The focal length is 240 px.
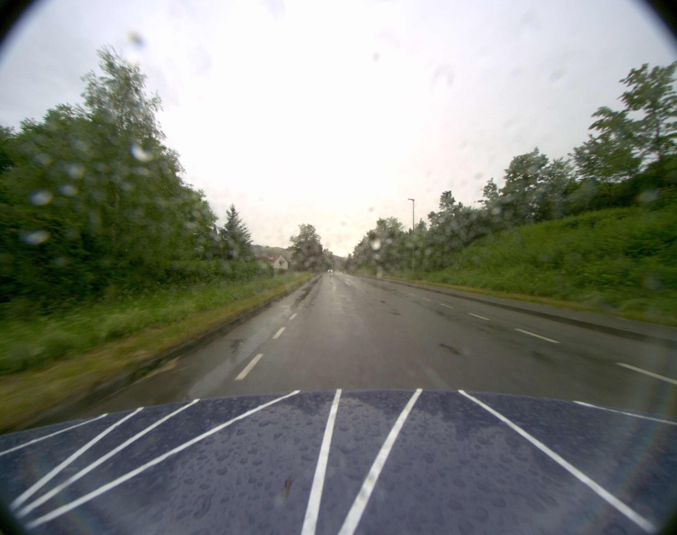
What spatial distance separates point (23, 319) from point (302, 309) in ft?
24.9

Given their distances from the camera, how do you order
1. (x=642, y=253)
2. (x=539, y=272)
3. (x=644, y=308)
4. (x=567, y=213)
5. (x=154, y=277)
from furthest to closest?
(x=567, y=213) > (x=539, y=272) > (x=154, y=277) > (x=642, y=253) > (x=644, y=308)

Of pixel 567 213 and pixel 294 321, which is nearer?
pixel 294 321

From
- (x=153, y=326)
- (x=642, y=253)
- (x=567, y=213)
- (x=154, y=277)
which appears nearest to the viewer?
(x=153, y=326)

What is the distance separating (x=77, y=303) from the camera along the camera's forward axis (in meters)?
7.38

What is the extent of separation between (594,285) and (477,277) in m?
6.88

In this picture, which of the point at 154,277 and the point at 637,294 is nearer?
the point at 637,294

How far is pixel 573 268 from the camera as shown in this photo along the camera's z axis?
362 inches

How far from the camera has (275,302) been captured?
11433mm

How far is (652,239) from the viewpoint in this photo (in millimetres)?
7918

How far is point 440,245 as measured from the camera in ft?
78.4

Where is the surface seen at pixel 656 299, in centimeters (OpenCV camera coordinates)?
(850, 79, 639)

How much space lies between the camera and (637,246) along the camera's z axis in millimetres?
8186

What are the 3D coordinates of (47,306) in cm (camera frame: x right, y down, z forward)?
(-803, 99, 653)

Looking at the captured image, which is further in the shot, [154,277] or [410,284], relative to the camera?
[410,284]

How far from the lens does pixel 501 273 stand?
13.3 metres

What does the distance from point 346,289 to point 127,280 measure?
40.2ft

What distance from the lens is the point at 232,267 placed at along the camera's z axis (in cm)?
1718

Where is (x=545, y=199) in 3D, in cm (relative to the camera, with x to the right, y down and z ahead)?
(1909, -652, 2205)

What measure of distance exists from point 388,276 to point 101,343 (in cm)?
3078

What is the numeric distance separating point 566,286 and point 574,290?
465 mm

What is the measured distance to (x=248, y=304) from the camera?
9473mm

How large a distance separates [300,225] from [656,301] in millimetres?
70684
